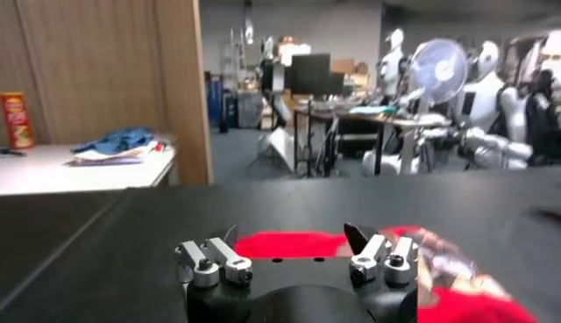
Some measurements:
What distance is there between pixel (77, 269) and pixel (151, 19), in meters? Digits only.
1.25
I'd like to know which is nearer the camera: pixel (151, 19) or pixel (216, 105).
pixel (151, 19)
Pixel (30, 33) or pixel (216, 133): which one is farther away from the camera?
pixel (216, 133)
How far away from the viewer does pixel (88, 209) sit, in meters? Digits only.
0.57
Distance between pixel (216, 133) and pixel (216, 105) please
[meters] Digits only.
1.45
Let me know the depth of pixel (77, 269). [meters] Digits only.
0.38
